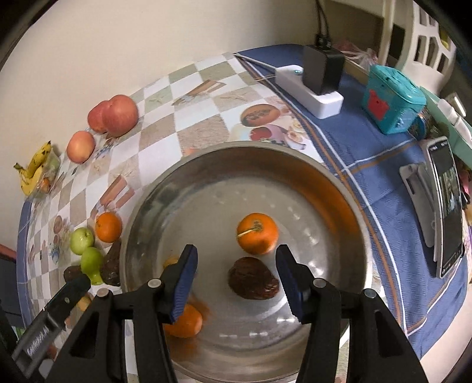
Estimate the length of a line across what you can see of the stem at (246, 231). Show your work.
Physical size ≈ 1.6 cm
Edges: (237, 236), (255, 228)
Size in pixels = √((255 − 237)² + (236 − 228)²) = 20 px
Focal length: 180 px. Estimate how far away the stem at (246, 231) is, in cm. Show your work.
Depth = focal length × physical size / size in pixels = 180 × 1.6 / 20 = 14.4 cm
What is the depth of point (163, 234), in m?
0.185
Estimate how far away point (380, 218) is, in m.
0.143
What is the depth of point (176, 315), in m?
0.065
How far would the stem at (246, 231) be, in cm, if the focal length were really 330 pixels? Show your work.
Depth = focal length × physical size / size in pixels = 330 × 1.6 / 20 = 26.4 cm
